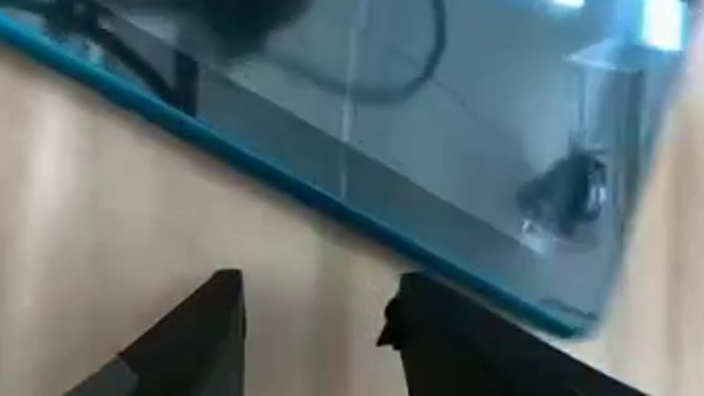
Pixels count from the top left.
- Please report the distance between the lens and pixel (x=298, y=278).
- It's 10.8 centimeters away.
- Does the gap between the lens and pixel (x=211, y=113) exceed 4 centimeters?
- Yes.
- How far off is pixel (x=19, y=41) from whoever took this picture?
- The camera is 9.4 centimeters from pixel (x=19, y=41).
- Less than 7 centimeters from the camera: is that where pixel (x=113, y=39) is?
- No.
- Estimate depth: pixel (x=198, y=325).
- Approximately 8.2 centimeters.
